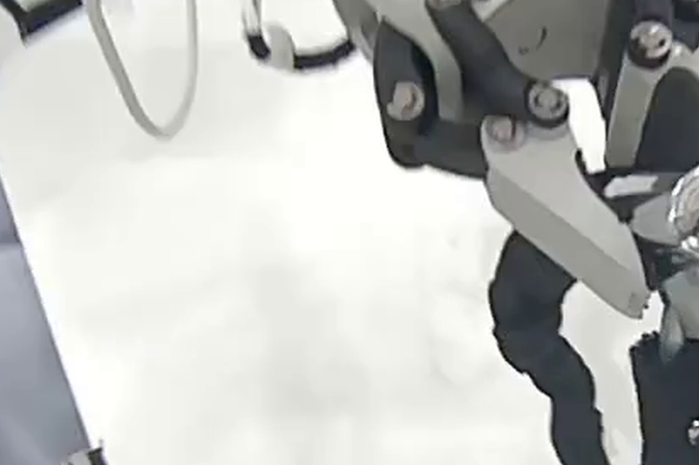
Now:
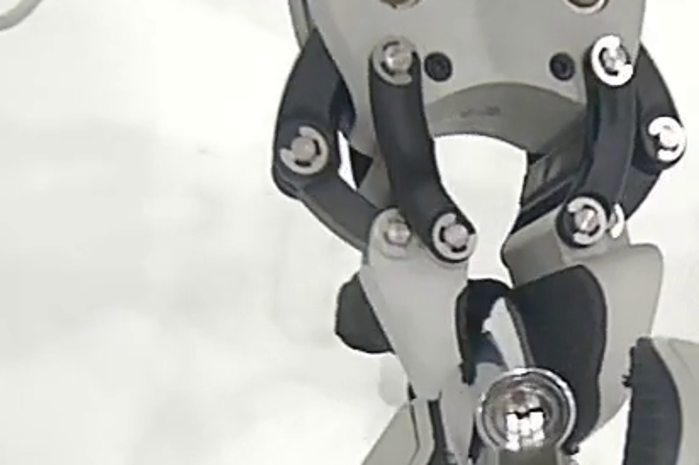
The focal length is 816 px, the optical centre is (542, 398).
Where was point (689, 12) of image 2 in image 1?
hidden
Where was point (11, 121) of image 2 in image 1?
[161, 296]
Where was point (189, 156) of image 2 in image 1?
[301, 285]
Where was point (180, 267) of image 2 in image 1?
[311, 378]
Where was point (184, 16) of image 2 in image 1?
[275, 174]
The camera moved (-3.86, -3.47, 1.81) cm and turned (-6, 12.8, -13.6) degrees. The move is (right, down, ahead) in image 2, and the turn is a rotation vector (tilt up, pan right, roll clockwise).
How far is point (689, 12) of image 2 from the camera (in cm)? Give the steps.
Same point in image 1: hidden, so can't triangulate
Estimated depth ≈ 45.6 cm
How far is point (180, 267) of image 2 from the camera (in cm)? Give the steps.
Same point in image 1: (311, 378)
Lens distortion: small
With the camera's turn undone = (311, 378) rotated by (6, -12.8, 13.6) degrees = (118, 203)
Shift in y = 203 − 267 = -64 px
Pixels from centre = 203 − 398 = -195 px
Depth = (focal length × move down − pixels from centre × move ahead) ÷ shift = (816 × (-3.47) − (-195) × 1.81) ÷ (-64) = (-2831.52 − (-352.95)) ÷ (-64) = -2478.57 ÷ (-64) = 38.7 cm
